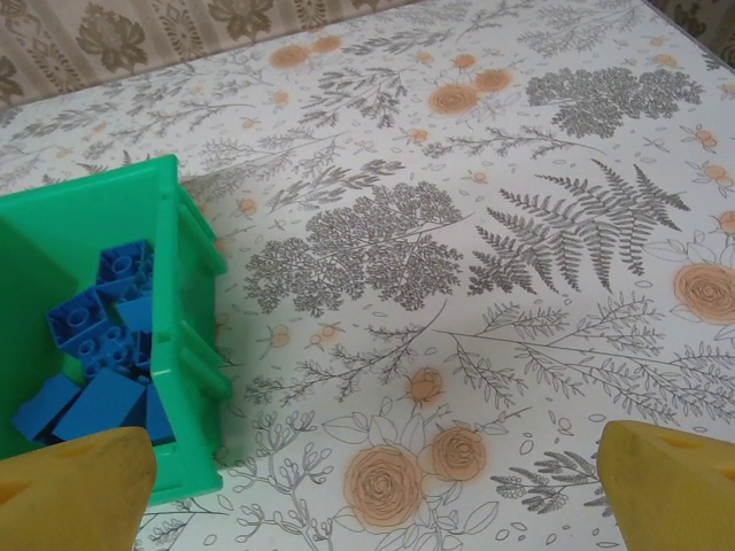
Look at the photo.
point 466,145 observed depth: 348 mm
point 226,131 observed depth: 396 mm
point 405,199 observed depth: 325 mm
